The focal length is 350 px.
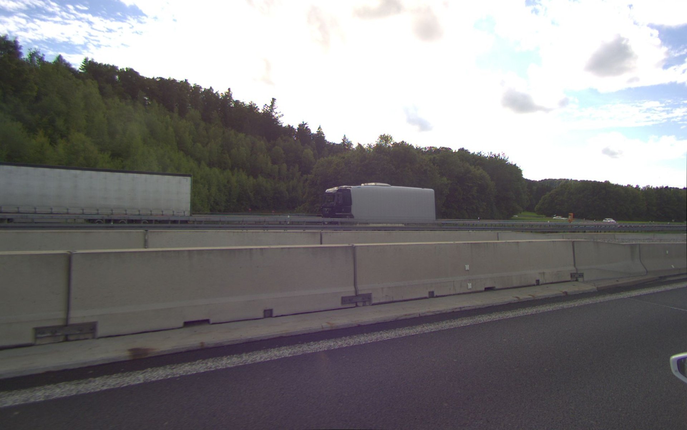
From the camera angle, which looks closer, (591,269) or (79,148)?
(591,269)

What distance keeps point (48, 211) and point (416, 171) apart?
4728 centimetres

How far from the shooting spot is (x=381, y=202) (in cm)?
3130

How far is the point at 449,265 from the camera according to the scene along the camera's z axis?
650 centimetres

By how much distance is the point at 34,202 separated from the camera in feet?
71.2

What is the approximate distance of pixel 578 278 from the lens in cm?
821

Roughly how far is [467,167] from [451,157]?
12.6ft

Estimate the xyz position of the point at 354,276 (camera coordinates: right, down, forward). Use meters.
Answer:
(0.14, 0.89, 5.52)

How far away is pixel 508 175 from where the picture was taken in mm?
78279

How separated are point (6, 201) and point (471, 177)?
67.5 meters

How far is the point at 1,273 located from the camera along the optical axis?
11.7ft

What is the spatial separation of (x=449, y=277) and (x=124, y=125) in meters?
67.4

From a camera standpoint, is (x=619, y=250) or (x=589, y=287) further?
(x=619, y=250)

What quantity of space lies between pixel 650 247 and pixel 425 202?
2345 cm

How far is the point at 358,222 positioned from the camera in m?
26.9

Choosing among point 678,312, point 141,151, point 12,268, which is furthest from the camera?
point 141,151

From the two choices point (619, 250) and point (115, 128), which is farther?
point (115, 128)

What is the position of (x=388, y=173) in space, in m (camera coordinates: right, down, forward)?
(6.56, -6.65, 54.87)

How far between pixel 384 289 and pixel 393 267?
0.41 meters

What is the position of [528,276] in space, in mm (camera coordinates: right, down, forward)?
(3894, 1199, 7537)

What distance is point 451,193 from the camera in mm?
68807

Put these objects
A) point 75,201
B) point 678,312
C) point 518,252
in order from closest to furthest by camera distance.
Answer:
point 678,312
point 518,252
point 75,201

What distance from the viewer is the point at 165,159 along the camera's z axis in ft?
226
